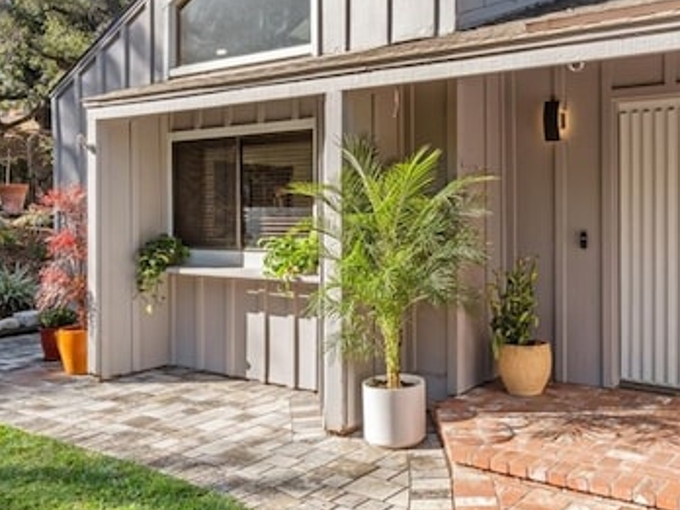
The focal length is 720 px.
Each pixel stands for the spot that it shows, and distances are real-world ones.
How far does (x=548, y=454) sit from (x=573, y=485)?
34 cm

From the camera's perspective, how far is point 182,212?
7.45m

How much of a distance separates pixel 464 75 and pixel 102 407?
4.07 metres

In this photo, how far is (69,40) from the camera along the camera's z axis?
16.2 metres

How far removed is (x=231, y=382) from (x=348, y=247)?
2593 mm

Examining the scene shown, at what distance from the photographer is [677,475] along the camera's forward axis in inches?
148

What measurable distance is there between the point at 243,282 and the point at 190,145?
153 cm

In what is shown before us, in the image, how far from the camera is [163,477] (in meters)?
4.63

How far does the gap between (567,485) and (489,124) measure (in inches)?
114

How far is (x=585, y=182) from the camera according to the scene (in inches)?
217

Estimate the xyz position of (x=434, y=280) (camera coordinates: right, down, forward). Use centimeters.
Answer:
(65, 17, 482)

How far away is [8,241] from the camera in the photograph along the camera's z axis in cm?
1235

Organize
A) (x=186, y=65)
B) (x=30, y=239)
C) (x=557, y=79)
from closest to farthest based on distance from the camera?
(x=557, y=79)
(x=186, y=65)
(x=30, y=239)

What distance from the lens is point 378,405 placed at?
16.2 ft

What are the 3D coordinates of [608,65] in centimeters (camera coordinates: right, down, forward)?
(209, -147, 528)

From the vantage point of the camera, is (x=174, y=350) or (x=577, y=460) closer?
(x=577, y=460)

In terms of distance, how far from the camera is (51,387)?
700 centimetres

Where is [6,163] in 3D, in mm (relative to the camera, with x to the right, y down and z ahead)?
(-7635, -2179, 17650)

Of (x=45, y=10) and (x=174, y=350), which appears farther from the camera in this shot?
(x=45, y=10)

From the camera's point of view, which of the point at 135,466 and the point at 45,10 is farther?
the point at 45,10

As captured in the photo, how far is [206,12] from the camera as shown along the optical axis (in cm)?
712

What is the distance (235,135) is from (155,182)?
1083mm

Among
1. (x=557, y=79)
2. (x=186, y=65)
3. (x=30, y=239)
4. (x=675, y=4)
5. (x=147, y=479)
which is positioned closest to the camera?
(x=675, y=4)
